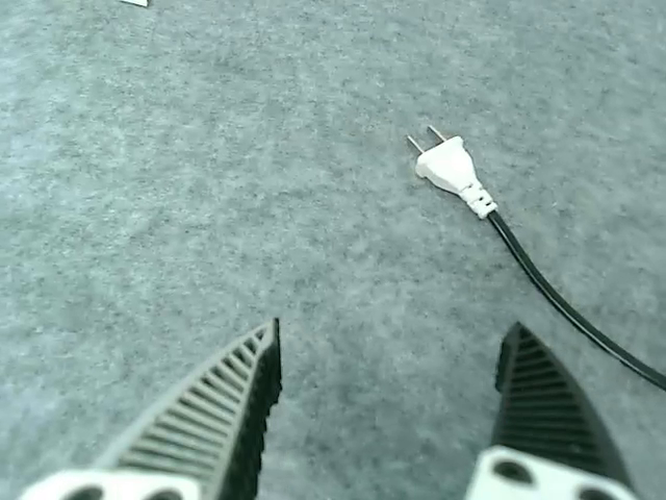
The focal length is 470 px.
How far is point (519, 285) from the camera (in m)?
0.176
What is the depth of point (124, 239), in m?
0.174
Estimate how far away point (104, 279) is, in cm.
16.8
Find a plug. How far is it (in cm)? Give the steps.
Position in the image: (444, 164)
Edges: (433, 183), (473, 163)
Size in pixels = sqrt((473 - 433)**2 + (183 - 163)**2) = 45 px
True size ~ 1.7 cm
Depth = focal length * true size / size in pixels = 470 * 1.7 / 45 = 17.8 cm
